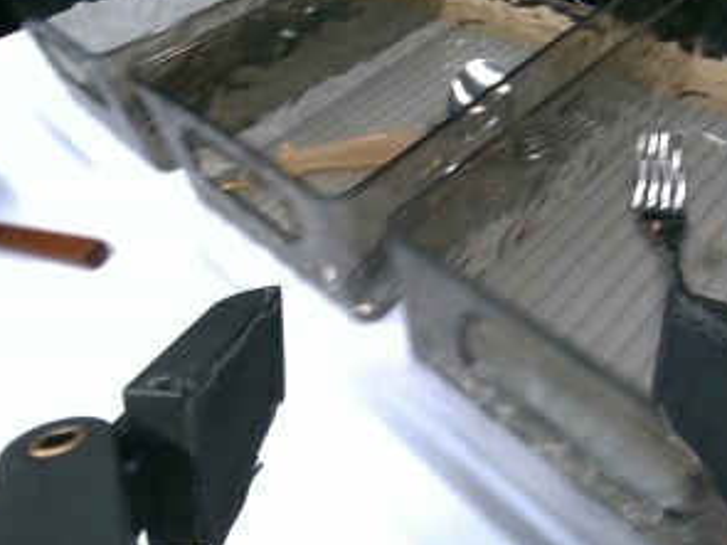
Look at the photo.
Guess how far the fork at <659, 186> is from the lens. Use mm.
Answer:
266mm
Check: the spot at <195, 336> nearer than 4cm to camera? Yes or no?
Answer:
no
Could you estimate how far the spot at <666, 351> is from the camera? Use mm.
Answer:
91mm
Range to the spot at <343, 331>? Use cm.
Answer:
24.1cm
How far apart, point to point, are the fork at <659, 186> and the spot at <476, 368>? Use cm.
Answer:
16.2cm
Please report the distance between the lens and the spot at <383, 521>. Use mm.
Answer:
186mm
